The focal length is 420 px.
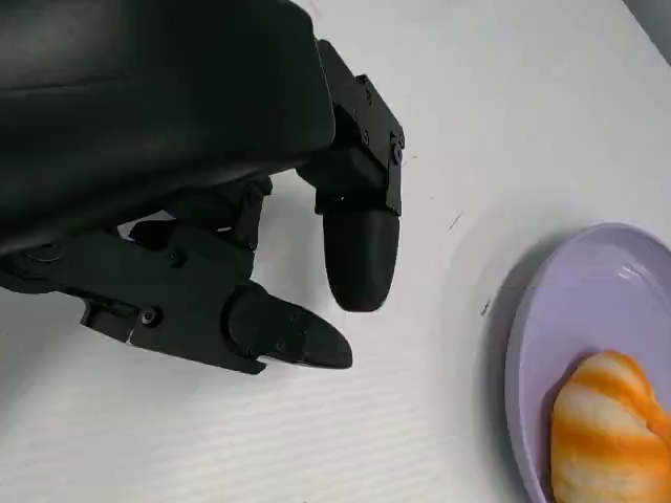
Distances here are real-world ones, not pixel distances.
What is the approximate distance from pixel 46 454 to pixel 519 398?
0.195m

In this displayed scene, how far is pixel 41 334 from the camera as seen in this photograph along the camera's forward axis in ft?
0.479

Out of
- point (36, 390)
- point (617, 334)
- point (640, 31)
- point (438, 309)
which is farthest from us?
point (640, 31)

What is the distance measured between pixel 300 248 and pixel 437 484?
13.3 cm

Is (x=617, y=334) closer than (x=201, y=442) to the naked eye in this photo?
No

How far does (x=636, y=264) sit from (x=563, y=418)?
0.124 meters

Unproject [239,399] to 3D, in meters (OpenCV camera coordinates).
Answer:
(-0.042, 0.060, 0.169)

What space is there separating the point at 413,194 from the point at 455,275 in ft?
0.160

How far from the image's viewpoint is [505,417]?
0.220 metres

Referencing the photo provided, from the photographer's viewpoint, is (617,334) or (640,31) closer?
(617,334)

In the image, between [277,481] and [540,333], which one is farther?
[540,333]

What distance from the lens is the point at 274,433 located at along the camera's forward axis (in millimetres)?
172

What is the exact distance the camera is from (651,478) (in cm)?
18.9

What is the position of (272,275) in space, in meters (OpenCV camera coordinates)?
(-0.030, 0.010, 0.182)

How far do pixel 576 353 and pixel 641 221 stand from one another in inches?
4.86

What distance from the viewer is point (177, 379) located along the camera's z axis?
161 millimetres

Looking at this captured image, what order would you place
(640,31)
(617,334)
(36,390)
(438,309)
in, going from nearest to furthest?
(36,390) → (438,309) → (617,334) → (640,31)

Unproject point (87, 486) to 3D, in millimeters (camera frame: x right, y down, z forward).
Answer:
(-90, 83, 145)

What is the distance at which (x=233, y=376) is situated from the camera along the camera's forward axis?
6.65 inches

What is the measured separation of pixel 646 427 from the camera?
20.3 cm

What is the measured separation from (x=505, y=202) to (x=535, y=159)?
41 mm

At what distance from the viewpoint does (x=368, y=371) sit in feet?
0.633

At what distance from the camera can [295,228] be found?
0.620 ft
